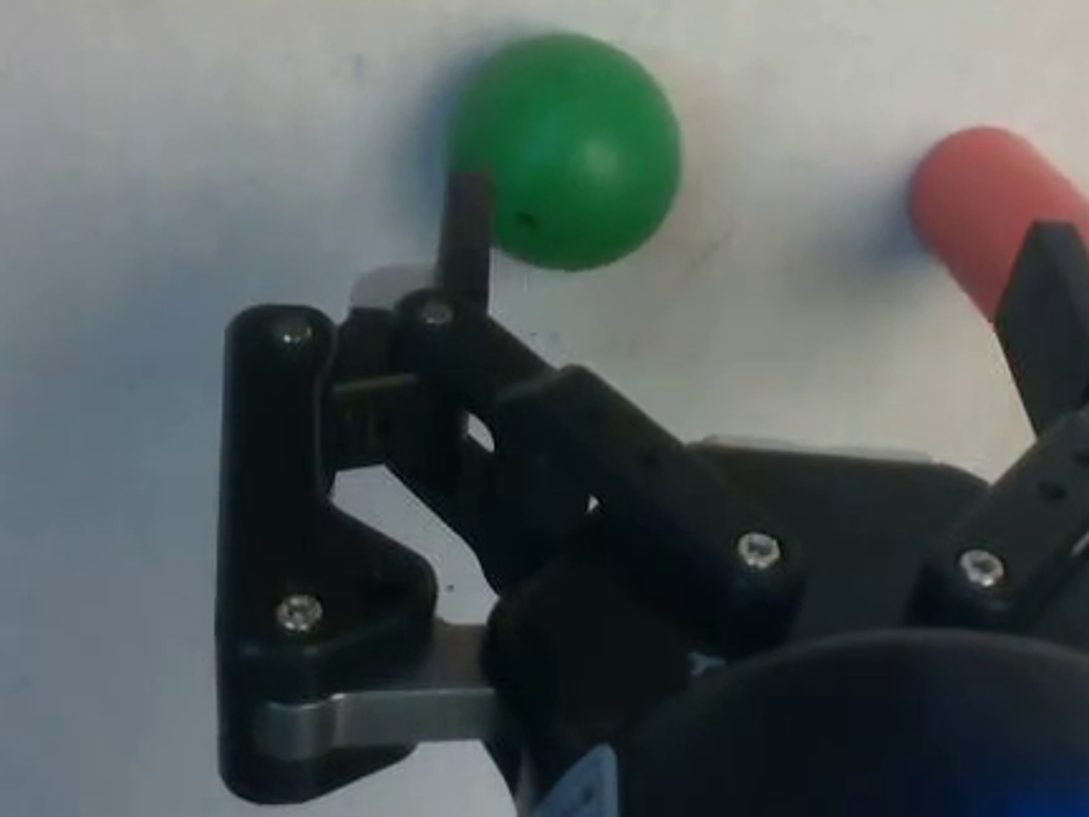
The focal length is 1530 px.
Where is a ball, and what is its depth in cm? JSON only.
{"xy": [568, 150], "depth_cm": 26.8}
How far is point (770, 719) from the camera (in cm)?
11.7
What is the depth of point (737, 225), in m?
0.321
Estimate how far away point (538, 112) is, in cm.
26.8
